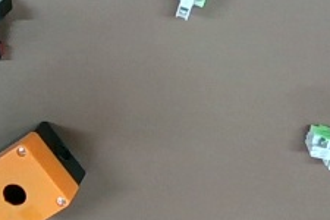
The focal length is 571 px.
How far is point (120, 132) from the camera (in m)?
0.566
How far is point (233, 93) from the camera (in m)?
0.549
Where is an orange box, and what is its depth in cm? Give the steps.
Location: (21, 184)
Opposite edges: (0, 151), (50, 218)
Size in pixels = √((50 − 0)² + (218 − 151)²) = 84 px
Real size ≈ 7.7 cm
Distance = focal length × real size ÷ size in pixels = 571 × 7.7 ÷ 84 = 52.3 cm
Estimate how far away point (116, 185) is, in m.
0.582
